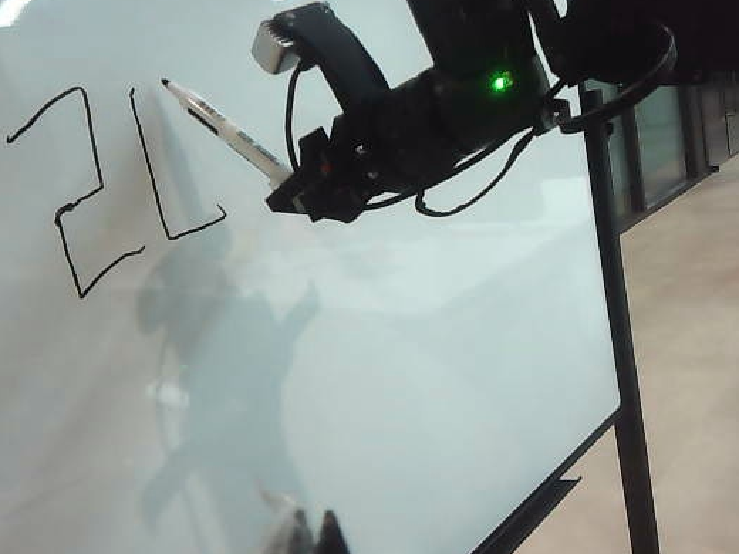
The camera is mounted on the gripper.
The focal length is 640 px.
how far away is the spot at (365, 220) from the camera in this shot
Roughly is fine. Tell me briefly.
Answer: 0.6 meters, roughly.
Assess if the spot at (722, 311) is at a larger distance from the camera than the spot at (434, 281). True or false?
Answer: true
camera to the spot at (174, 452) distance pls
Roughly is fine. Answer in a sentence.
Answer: It's roughly 0.5 meters from the lens.
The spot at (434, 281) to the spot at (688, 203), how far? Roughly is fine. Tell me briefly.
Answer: Straight line: 4.4 meters.
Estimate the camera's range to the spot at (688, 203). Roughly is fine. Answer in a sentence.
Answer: That's 4.5 meters.
